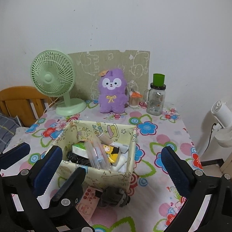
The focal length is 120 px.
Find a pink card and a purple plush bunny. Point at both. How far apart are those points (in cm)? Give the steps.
Pink card: at (88, 198), depth ≈ 21.9 cm
Purple plush bunny: at (112, 92), depth ≈ 53.4 cm
Offset across the image ≈ 29.4 cm
Depth offset = 53.4 - 21.9 = 31.5 cm
Total distance = sqrt(offset across the image^2 + depth offset^2) = sqrt(29.4^2 + 31.5^2) = 43.1 cm
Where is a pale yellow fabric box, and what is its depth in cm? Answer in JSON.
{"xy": [128, 166], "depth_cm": 22.0}
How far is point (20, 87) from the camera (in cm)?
69.7
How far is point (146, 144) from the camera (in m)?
0.38
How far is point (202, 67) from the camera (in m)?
0.48
